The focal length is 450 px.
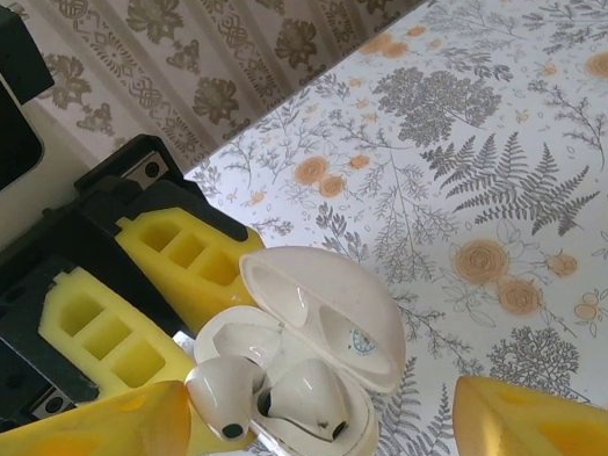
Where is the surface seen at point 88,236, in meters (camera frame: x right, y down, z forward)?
(-0.071, 0.003, 0.150)

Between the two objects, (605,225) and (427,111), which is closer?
(605,225)

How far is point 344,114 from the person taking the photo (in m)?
0.535

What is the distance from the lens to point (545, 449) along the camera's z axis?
0.062 m

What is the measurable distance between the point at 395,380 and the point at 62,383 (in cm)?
7.8

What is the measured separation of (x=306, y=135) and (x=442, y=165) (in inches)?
7.07

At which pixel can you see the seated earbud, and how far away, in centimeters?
(311, 397), 8.9 centimeters

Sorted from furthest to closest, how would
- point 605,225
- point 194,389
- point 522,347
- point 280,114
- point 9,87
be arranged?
point 280,114 > point 605,225 > point 522,347 > point 9,87 > point 194,389

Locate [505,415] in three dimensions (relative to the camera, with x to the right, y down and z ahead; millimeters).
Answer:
(32, 30, 72)

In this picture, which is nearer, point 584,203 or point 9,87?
point 9,87

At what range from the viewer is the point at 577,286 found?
1.019 ft

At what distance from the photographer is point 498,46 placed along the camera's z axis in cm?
49.0

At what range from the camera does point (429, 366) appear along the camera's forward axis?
0.323 meters

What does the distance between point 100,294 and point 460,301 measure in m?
0.282

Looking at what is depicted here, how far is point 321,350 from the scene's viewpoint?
99 mm

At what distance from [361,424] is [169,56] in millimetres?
593

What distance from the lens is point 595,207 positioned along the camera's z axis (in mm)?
338

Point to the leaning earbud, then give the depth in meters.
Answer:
(224, 389), 0.088 meters

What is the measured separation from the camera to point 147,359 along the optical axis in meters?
0.114
